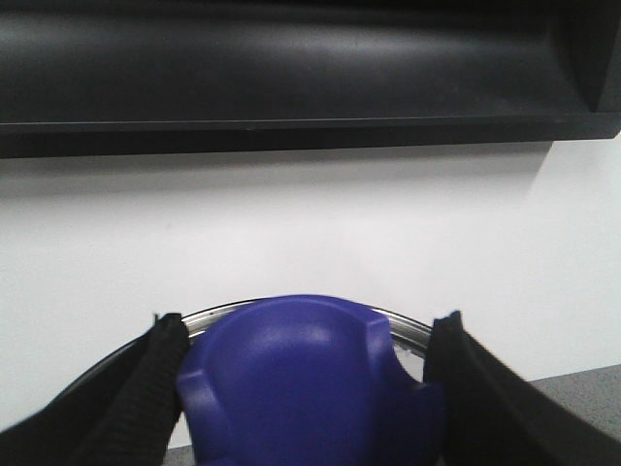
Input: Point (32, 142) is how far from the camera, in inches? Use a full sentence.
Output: Point (32, 142) appears at a camera distance of 11.3 in.
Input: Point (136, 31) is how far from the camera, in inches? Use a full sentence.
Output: Point (136, 31) appears at a camera distance of 12.4 in.
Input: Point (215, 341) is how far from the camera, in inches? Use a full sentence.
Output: Point (215, 341) appears at a camera distance of 4.2 in.
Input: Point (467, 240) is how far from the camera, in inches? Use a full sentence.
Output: Point (467, 240) appears at a camera distance of 18.9 in.
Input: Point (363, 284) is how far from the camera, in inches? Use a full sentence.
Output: Point (363, 284) appears at a camera distance of 18.3 in.
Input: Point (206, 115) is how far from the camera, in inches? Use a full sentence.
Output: Point (206, 115) appears at a camera distance of 12.4 in.
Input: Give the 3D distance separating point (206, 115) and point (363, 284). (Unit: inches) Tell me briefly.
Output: Straight-line distance, point (206, 115) to point (363, 284): 9.2 in.
